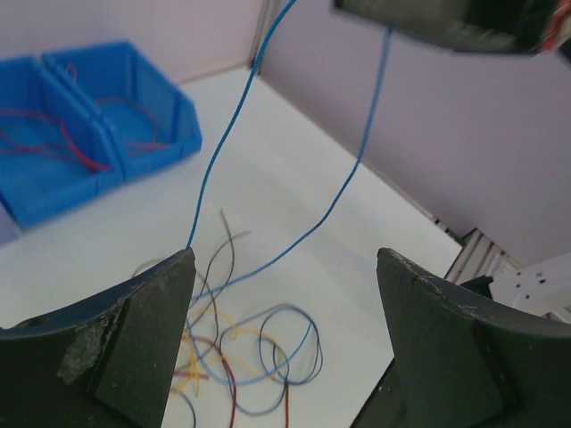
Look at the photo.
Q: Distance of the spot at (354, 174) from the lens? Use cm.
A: 80.0 cm.
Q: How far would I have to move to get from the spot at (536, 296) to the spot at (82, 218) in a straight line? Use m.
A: 0.648 m.
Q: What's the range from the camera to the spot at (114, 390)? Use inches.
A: 3.2 in.
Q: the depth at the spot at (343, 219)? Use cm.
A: 70.4 cm.
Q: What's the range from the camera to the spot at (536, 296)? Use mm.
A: 436 mm.
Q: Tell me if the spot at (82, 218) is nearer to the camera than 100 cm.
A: Yes.
